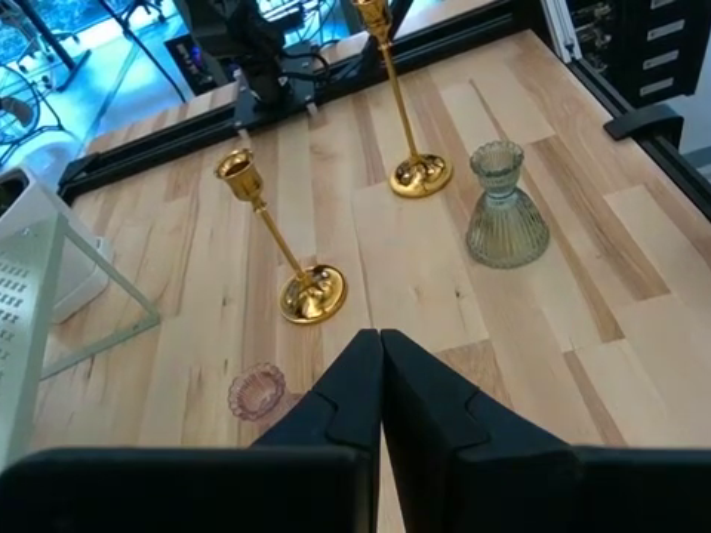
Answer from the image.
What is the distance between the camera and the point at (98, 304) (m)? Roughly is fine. 0.58 meters, roughly.
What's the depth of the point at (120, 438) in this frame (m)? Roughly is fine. It's about 0.43 meters away.
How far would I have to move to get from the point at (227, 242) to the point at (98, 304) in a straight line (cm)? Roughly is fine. Looks like 18 centimeters.
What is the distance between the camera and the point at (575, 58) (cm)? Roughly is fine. I'd say 60 centimeters.
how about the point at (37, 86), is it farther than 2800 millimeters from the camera yes
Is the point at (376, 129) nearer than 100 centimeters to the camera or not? yes
